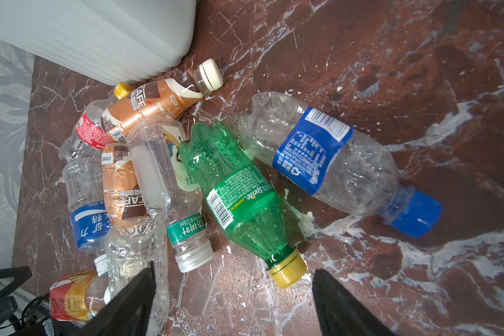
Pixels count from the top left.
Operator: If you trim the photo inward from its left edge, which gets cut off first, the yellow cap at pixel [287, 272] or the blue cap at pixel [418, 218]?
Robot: the yellow cap
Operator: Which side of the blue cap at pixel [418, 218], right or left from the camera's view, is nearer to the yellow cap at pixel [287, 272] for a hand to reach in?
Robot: left
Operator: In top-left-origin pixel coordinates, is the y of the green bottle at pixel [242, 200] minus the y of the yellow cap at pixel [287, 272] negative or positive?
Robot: negative
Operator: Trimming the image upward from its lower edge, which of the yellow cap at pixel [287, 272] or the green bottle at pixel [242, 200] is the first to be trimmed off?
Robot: the yellow cap
